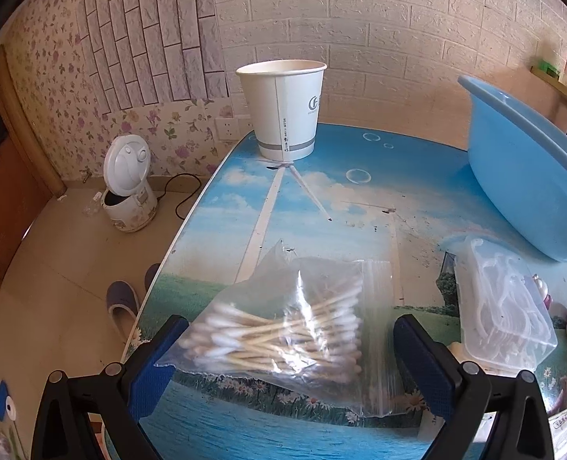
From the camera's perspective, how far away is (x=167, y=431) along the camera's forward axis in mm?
78

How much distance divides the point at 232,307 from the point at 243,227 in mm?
69

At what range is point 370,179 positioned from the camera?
0.19 metres

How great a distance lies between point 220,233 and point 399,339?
126 millimetres

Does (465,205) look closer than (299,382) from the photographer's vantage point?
No

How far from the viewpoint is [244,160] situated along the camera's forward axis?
0.22 metres

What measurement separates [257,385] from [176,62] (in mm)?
859

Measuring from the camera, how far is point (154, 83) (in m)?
0.66

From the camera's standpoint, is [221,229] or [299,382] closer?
[299,382]

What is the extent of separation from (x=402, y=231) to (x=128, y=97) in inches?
40.89

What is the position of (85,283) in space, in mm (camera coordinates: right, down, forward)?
(-842, 206, 754)

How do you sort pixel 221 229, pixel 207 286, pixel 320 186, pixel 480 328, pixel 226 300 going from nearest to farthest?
1. pixel 480 328
2. pixel 226 300
3. pixel 207 286
4. pixel 221 229
5. pixel 320 186

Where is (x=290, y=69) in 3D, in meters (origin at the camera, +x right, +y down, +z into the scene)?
(0.006, -0.150, 0.190)

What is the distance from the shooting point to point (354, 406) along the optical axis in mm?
84

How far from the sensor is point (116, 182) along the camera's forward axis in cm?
67.0

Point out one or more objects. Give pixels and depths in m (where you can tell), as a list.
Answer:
- white paper cup [282,108]: 0.172 m
- blue basin [535,169]
- picture-printed bench [331,200]: 0.175 m

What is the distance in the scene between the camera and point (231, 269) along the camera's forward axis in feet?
0.46

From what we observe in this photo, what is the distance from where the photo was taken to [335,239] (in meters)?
0.15
